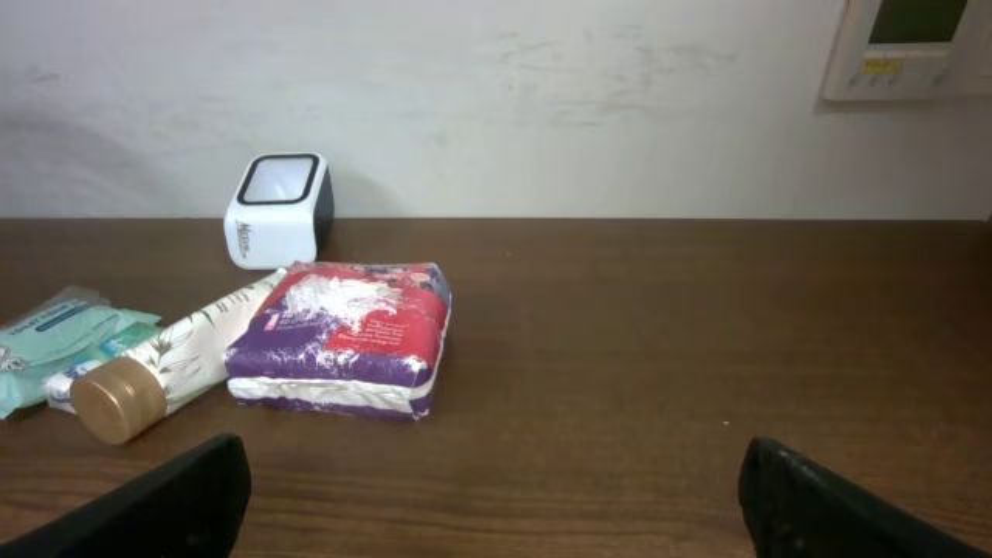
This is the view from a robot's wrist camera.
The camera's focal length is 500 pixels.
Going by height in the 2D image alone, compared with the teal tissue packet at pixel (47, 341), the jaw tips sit lower.
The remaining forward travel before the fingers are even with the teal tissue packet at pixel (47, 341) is 0.218 meters.
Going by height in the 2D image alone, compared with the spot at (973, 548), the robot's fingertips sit higher.
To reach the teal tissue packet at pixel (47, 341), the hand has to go left.
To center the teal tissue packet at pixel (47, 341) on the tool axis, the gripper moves 0.306 meters to the left and 0.111 meters down.
